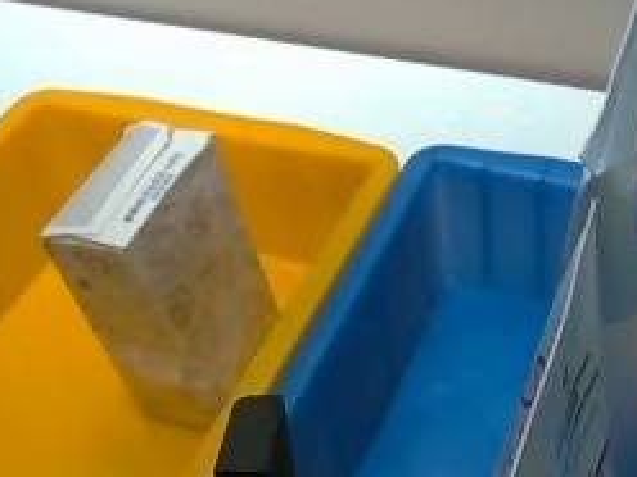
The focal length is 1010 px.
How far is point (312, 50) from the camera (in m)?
0.59
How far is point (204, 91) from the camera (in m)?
0.57
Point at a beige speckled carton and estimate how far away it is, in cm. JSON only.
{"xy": [168, 262], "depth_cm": 34.5}
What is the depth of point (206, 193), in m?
0.36
